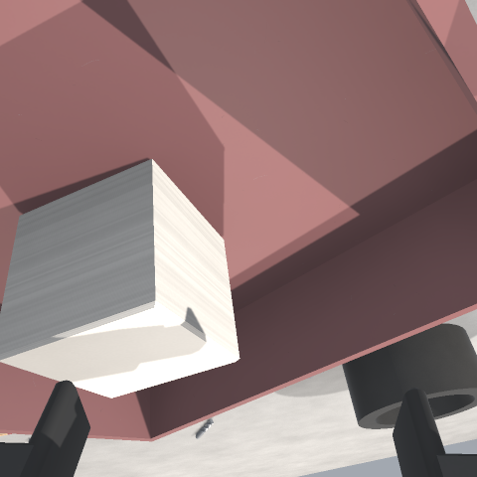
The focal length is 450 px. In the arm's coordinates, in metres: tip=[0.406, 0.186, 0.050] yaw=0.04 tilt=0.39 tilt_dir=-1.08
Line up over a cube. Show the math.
Cube: at (117, 288)
Spot straight below the gripper: (209, 170)
Error right in the image ~ -0.031 m
Error up in the image ~ 0.006 m (measured parallel to the ground, though from here the point appears below the landing spot)
Image right, in the arm's axes = (cos(yaw), sin(yaw)) = (cos(0.04), sin(0.04)) = (0.999, 0.040)
Image up, in the arm's axes = (-sin(yaw), cos(yaw)) = (-0.040, 0.999)
Move = error right * image right + error up * image up = -0.031 * (0.999, 0.040) + 0.006 * (-0.040, 0.999) = (-0.031, 0.005) m
Target = tip + move = (0.406, 0.186) + (-0.031, 0.005) = (0.375, 0.191) m
Length of the move = sqrt((-0.031)**2 + 0.005**2) = 0.031 m
Lined up before moving (within 0.02 m)? 0.031 >= 0.02, so no
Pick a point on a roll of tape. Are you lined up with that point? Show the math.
Roll of tape: at (421, 367)
Spot straight below the gripper: (209, 170)
Error right in the image ~ 0.128 m
Error up in the image ~ -0.188 m
Image right, in the arm's axes = (cos(yaw), sin(yaw)) = (cos(0.04), sin(0.04)) = (0.999, 0.040)
Image up, in the arm's axes = (-sin(yaw), cos(yaw)) = (-0.040, 0.999)
Move = error right * image right + error up * image up = 0.128 * (0.999, 0.040) + (-0.188) * (-0.040, 0.999) = (0.135, -0.183) m
Target = tip + move = (0.406, 0.186) + (0.135, -0.183) = (0.541, 0.003) m
Length of the move = sqrt(0.135**2 + (-0.183)**2) = 0.227 m
Lined up (within 0.02 m)? 0.227 >= 0.02, so no
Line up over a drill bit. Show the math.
Drill bit: at (204, 428)
Spot straight below the gripper: (209, 170)
Error right in the image ~ -0.041 m
Error up in the image ~ -0.382 m
Image right, in the arm's axes = (cos(yaw), sin(yaw)) = (cos(0.04), sin(0.04)) = (0.999, 0.040)
Image up, in the arm's axes = (-sin(yaw), cos(yaw)) = (-0.040, 0.999)
Move = error right * image right + error up * image up = -0.041 * (0.999, 0.040) + (-0.382) * (-0.040, 0.999) = (-0.026, -0.383) m
Target = tip + move = (0.406, 0.186) + (-0.026, -0.383) = (0.380, -0.197) m
Length of the move = sqrt((-0.026)**2 + (-0.383)**2) = 0.384 m
Lined up before moving (within 0.02 m)? 0.384 >= 0.02, so no
